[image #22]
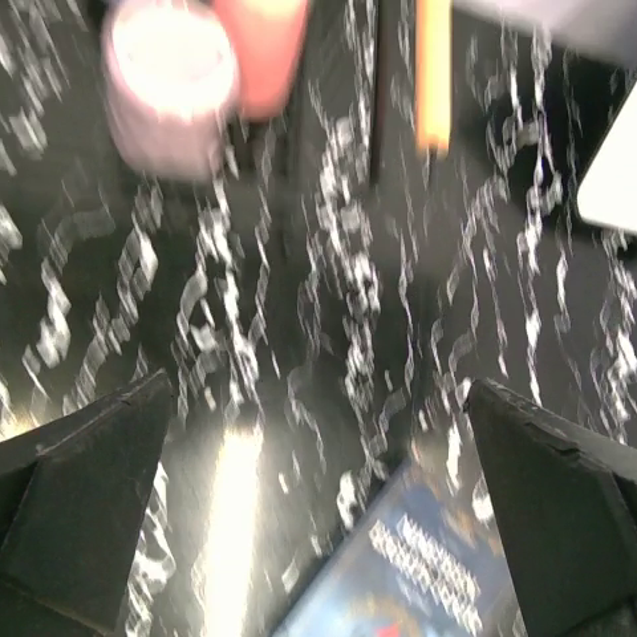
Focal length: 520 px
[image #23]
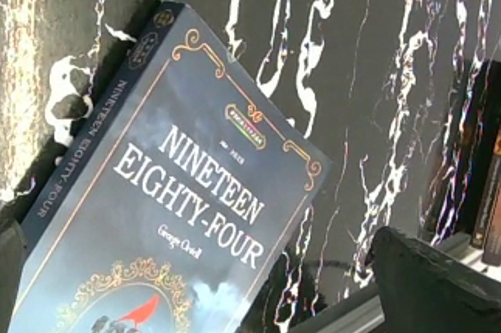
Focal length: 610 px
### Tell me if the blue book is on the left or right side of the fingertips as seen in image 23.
Left.

